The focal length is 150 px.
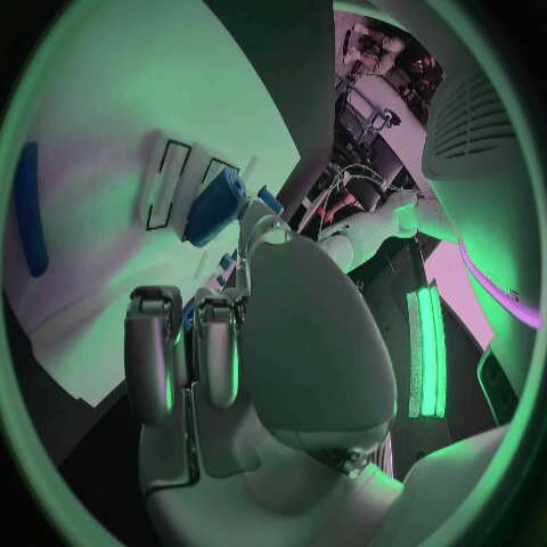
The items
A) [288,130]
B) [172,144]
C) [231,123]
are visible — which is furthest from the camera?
[288,130]

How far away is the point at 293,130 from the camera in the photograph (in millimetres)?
191

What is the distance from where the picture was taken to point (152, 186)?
0.082m

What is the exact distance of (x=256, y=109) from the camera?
11.4cm

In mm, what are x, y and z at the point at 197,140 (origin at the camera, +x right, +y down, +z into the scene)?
(-54, -79, 91)

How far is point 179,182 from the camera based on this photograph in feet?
0.329

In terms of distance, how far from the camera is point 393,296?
6.594ft

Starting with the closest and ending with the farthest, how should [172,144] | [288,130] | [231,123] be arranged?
[172,144]
[231,123]
[288,130]

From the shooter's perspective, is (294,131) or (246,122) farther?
(294,131)

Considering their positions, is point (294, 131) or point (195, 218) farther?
point (294, 131)

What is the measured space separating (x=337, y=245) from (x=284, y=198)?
0.176 meters

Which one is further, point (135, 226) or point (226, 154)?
point (226, 154)

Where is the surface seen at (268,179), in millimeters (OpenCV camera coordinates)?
(-3, -124, 238)

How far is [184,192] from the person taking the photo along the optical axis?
111mm

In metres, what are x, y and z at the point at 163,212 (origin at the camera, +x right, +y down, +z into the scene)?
(-0.087, -0.039, 0.103)

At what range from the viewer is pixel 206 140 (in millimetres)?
98

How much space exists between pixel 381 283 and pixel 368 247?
2782 millimetres

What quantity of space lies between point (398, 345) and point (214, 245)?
231.6 centimetres

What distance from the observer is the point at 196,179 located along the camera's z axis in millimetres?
114

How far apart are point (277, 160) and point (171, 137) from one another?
0.588ft

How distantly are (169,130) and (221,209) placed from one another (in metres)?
0.062

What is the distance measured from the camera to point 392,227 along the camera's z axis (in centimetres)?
40.9

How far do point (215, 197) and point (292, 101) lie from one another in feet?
0.463
